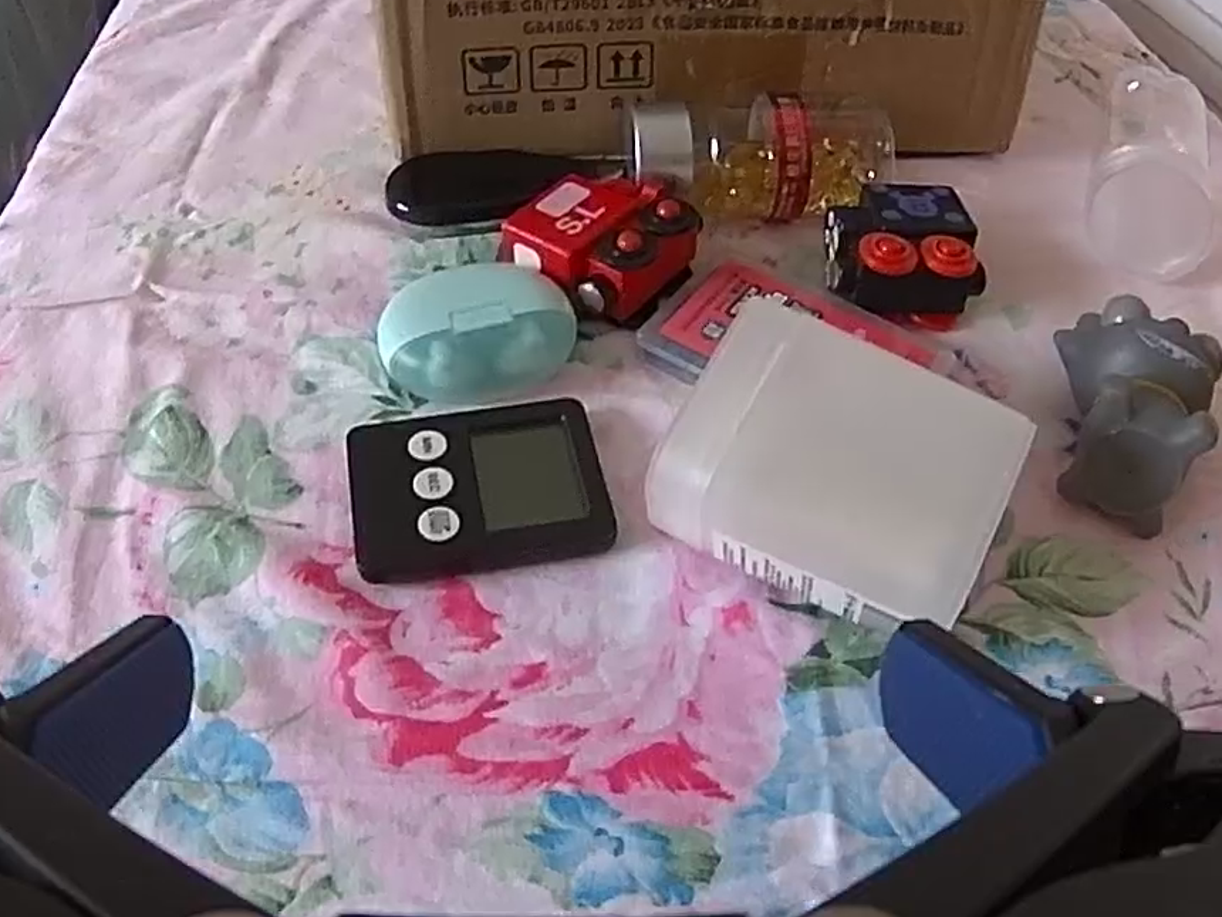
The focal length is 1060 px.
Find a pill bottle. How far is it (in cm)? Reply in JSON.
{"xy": [776, 155], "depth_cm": 34.8}
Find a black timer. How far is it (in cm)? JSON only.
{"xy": [468, 489], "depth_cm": 28.3}
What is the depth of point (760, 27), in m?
0.36
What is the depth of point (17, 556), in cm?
27.5
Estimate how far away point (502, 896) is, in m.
0.21
